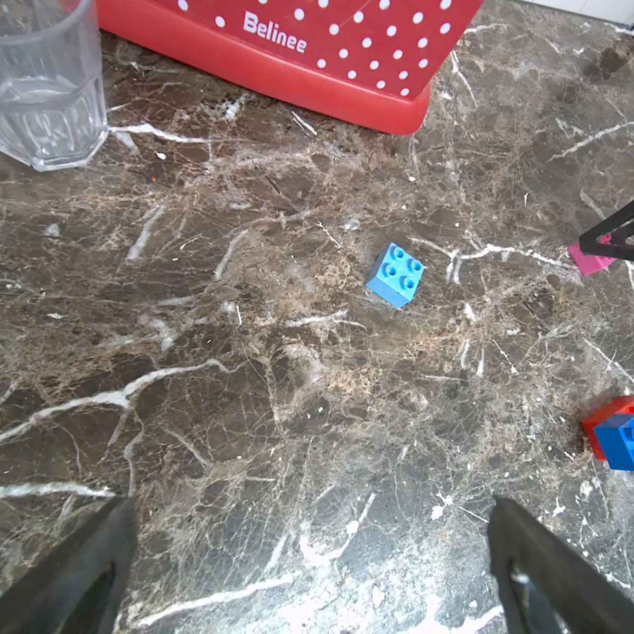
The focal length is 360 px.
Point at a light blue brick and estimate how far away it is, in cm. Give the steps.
Pixel: (397, 276)
Edge pixels: (380, 297), (412, 256)
Span in the image = sqrt((412 - 380)^2 + (297 - 256)^2) = 52 px
True span ≈ 3.7 cm
Distance from the camera = focal length * true span / span in the image = 360 * 3.7 / 52 = 25.6 cm
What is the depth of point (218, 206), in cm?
25.1
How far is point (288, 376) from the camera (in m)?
0.235
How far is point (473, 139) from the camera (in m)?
0.360
